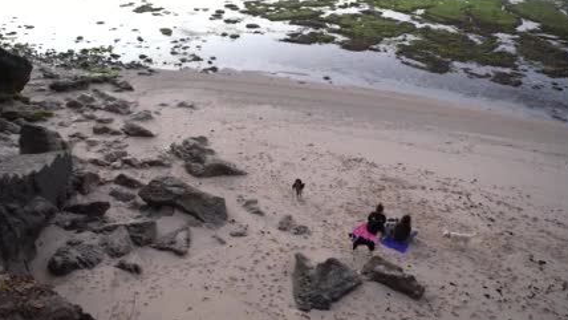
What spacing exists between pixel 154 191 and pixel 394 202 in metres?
9.03

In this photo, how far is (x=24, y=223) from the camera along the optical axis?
10465 mm

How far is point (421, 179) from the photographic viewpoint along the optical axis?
18602 millimetres

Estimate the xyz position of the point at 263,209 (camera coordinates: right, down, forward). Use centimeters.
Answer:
(-76, 175, 1509)

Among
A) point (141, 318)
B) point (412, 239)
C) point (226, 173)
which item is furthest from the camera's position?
point (226, 173)

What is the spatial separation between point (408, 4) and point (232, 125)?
4731 cm

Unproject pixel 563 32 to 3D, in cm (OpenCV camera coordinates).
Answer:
(3037, -1396, 4906)

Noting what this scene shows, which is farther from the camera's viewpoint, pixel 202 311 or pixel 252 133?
pixel 252 133

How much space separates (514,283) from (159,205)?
11.0 m

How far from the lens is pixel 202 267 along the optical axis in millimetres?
11554

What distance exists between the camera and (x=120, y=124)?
20.7m

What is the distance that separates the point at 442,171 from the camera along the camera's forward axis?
1946 cm

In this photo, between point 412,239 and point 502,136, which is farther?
point 502,136

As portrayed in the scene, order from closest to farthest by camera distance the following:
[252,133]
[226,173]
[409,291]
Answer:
[409,291] < [226,173] < [252,133]

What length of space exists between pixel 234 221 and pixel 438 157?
1151cm

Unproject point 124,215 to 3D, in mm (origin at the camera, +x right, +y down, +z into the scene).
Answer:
(-5199, 1810, 13313)

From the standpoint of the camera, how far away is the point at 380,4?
60.0 m

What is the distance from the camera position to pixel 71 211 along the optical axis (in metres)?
12.6

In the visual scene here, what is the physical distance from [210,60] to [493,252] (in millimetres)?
26000

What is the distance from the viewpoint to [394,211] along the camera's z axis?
16.1 metres

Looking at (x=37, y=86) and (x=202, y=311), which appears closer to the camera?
(x=202, y=311)

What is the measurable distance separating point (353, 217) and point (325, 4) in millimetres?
48750

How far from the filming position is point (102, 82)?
26.1 meters
